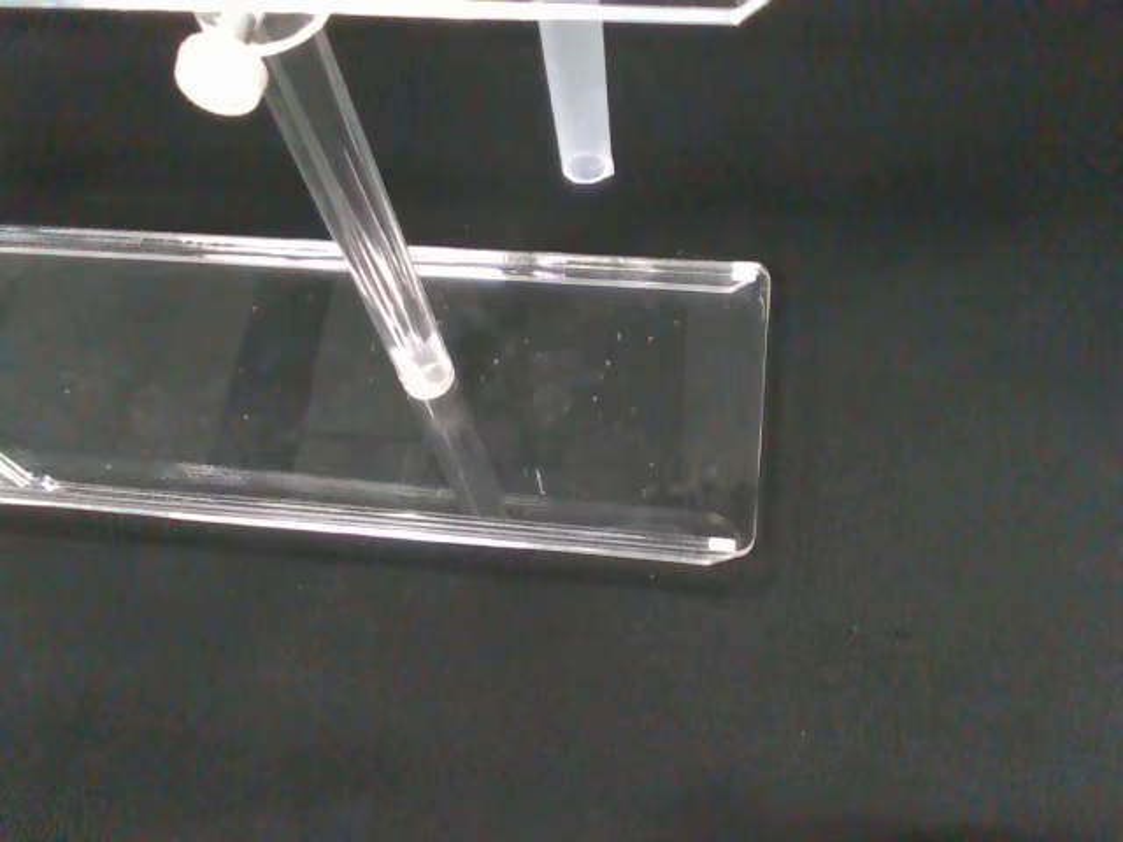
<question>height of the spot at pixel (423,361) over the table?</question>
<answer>2.0cm</answer>
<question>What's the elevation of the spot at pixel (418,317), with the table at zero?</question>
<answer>3.9cm</answer>
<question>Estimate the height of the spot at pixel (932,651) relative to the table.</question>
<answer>0.0cm</answer>
